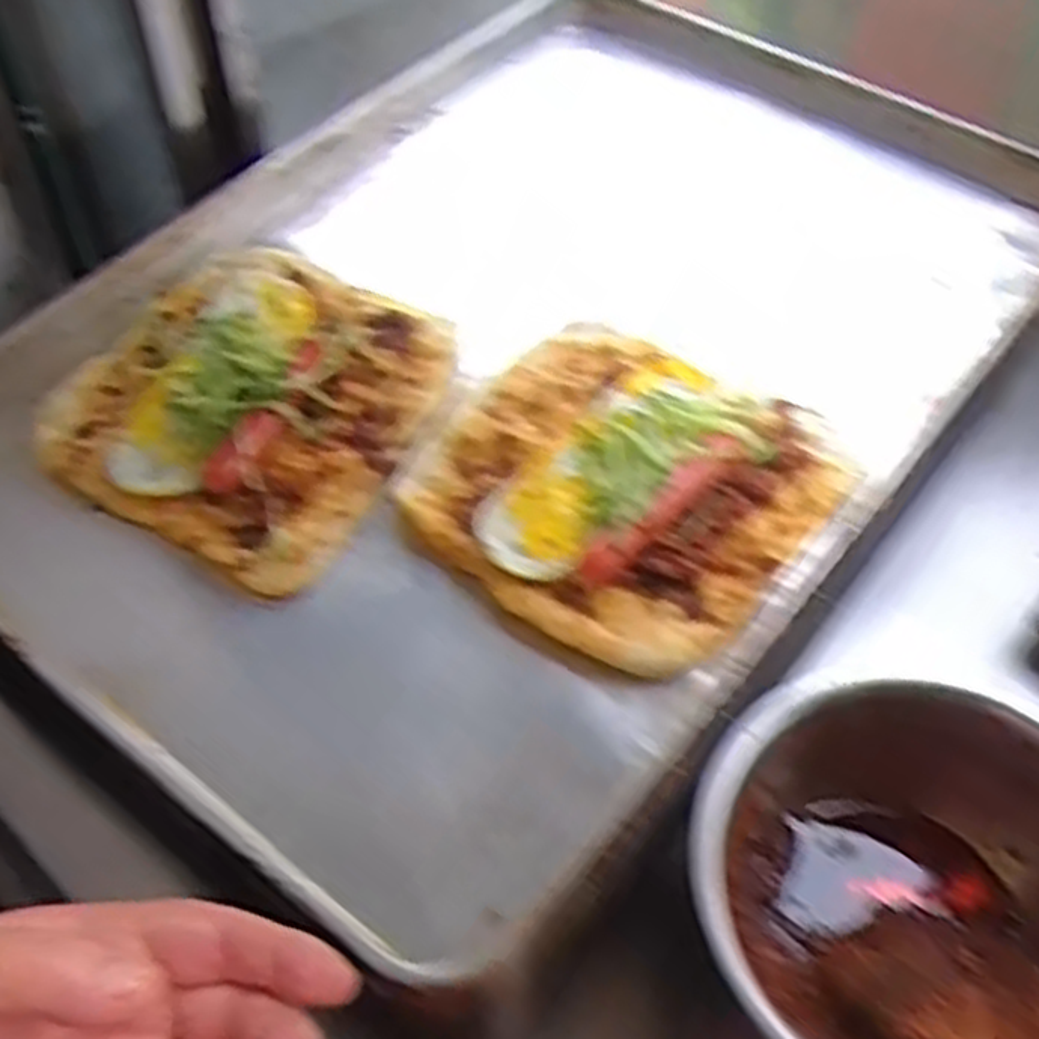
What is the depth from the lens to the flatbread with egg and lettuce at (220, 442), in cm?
57.0
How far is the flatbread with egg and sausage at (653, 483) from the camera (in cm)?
53.4
